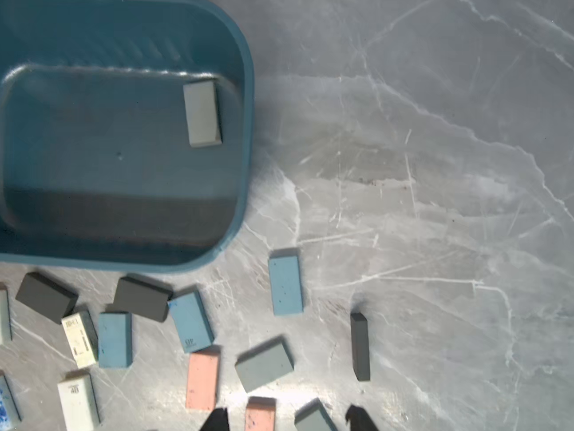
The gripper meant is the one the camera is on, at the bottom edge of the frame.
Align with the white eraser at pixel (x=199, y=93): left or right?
left
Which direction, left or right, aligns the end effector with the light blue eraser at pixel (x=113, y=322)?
left
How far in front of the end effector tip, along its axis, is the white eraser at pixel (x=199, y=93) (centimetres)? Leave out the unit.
20.5
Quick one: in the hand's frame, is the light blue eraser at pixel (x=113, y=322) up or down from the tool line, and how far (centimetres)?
7.3 down
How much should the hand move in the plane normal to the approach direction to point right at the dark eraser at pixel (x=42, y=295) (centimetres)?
21.3 left, then 5.5 down
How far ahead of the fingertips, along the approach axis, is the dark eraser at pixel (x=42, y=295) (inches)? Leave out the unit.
5.9
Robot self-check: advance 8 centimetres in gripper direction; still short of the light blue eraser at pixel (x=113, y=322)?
yes
